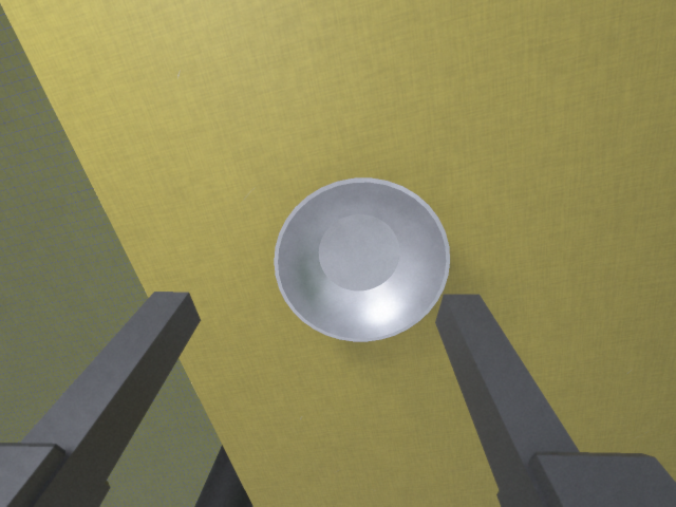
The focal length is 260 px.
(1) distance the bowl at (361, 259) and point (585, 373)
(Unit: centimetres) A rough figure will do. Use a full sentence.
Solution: The distance separating the bowl at (361, 259) and point (585, 373) is roughly 27 cm.
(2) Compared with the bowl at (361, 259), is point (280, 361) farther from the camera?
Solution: yes
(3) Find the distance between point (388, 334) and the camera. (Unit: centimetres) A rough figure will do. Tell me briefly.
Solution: The scene depth at point (388, 334) is 22 cm.
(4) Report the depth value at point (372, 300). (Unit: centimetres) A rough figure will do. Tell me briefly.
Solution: The depth of point (372, 300) is 25 cm.
